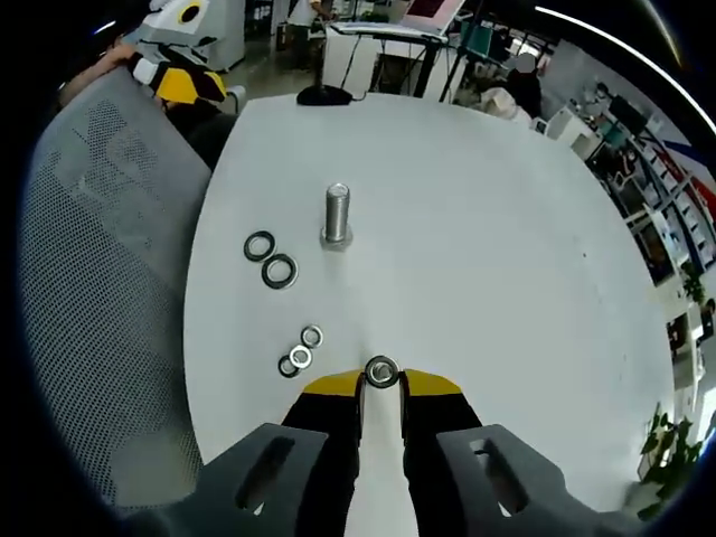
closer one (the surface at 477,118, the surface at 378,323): surface at 378,323
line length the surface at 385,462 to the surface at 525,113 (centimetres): 239.6
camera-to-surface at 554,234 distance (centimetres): 31.7
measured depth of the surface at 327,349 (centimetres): 18.7
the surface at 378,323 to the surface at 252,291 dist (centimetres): 12.0
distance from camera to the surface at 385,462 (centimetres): 14.6
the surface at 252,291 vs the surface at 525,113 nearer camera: surface at 252,291
